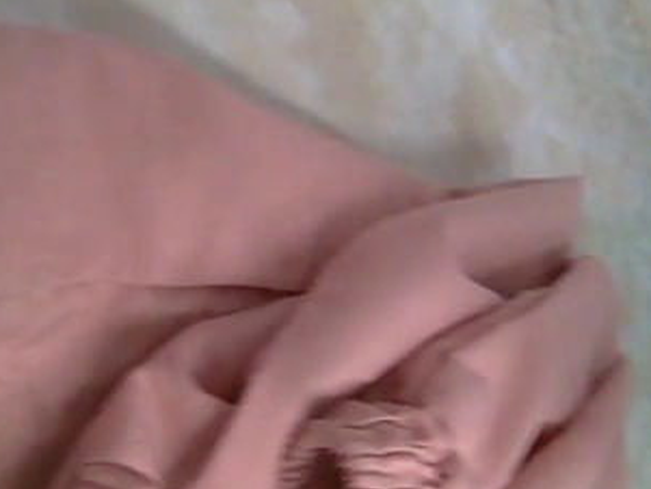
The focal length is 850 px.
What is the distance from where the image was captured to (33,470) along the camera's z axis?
17.4 centimetres

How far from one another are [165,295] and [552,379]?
0.410 ft

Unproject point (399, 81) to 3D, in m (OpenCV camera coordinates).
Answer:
(0.026, -0.058, 0.314)

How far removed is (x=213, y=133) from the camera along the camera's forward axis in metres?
0.20

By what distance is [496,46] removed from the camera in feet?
1.22

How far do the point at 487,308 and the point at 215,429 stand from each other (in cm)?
9.5

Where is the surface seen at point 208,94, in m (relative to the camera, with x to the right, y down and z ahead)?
(-0.028, -0.035, 0.199)

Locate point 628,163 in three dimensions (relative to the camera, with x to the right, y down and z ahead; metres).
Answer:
(0.161, -0.043, 0.484)

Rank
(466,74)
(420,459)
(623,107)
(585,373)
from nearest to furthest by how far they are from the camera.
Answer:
(420,459) < (585,373) < (466,74) < (623,107)

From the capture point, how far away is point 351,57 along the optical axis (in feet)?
0.96

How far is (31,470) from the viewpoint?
0.17m

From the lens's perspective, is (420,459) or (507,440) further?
(507,440)

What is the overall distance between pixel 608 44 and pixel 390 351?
0.32 m

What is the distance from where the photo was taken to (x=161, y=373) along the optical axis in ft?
0.60

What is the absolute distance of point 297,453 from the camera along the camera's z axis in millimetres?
181

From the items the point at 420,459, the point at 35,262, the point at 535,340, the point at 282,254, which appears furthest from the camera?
the point at 535,340

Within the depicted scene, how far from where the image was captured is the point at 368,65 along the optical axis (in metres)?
0.30

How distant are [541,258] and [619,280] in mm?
199

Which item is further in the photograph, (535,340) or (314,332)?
(535,340)

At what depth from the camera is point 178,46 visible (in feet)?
0.76

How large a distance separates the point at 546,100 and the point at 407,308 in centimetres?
22.5

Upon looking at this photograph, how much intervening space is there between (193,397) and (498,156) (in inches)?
8.79

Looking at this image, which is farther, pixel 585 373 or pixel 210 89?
pixel 585 373
